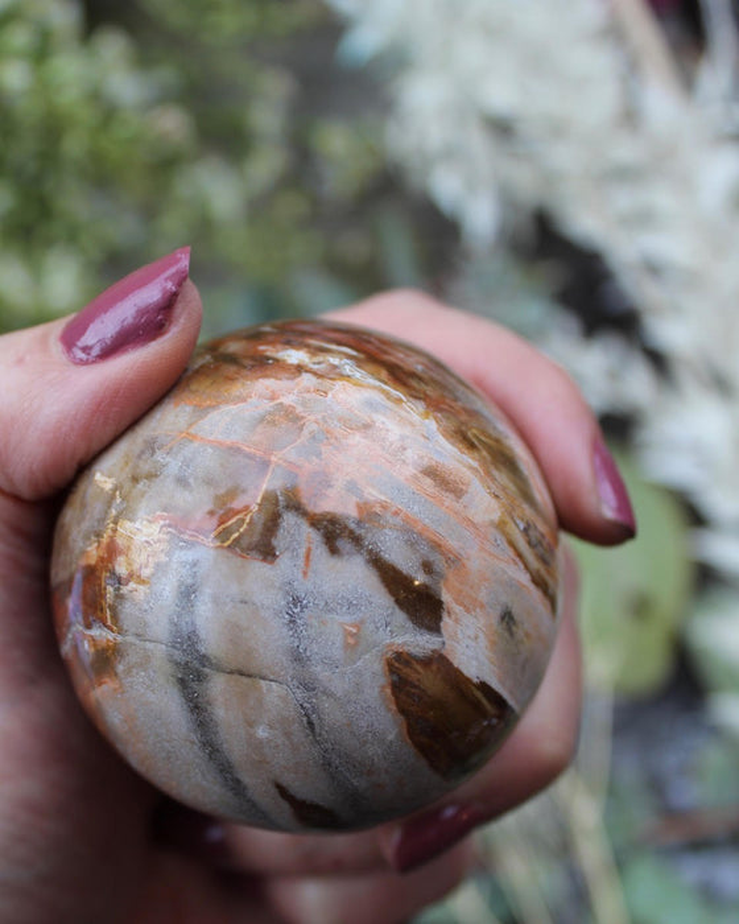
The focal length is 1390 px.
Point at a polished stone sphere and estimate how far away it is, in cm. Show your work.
Pixel: (309, 582)
Endpoints: (135, 764), (479, 396)
Span in the image = √((479 − 135)² + (764 − 396)²) = 504 px
Actual span ≈ 6.1 cm
Distance = focal length × actual span / span in the image = 1390 × 6.1 / 504 = 16.8 cm
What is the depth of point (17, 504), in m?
0.20
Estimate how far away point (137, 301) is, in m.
0.18
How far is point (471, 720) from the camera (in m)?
0.17
